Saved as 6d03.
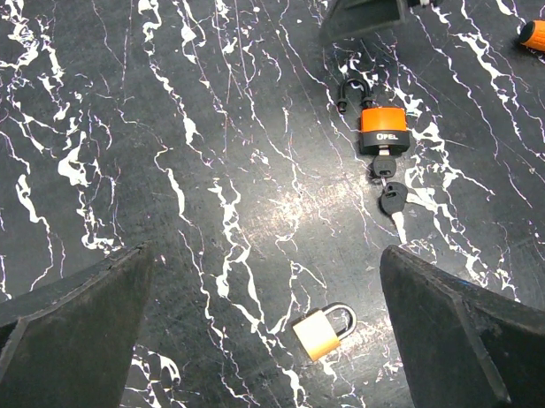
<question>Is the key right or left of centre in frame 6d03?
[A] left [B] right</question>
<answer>B</answer>
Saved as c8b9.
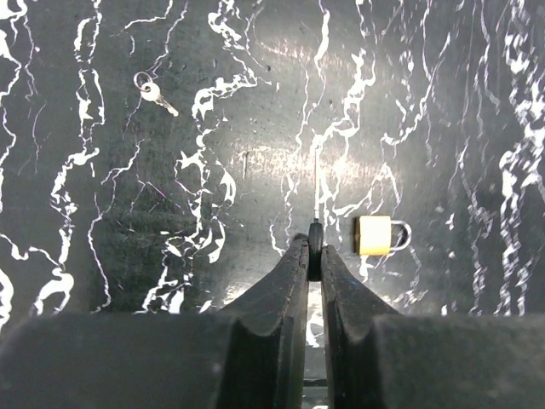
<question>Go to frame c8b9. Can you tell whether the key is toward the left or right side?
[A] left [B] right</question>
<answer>A</answer>
